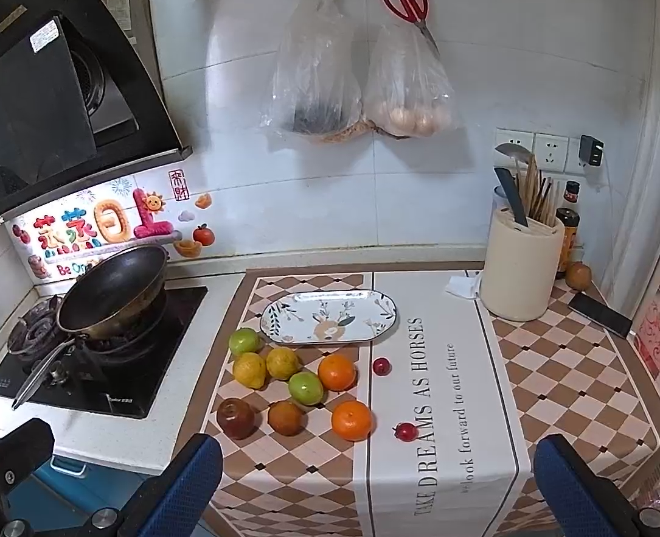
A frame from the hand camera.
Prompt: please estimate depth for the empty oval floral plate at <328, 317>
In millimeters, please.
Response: 777 mm.

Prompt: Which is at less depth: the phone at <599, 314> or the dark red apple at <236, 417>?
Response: The dark red apple.

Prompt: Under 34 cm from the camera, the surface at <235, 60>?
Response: No.

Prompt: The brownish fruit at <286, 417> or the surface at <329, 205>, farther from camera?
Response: The surface at <329, 205>.

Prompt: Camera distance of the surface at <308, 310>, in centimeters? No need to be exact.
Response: 80 cm.

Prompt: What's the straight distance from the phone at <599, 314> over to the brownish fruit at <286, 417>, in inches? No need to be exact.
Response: 27 in.

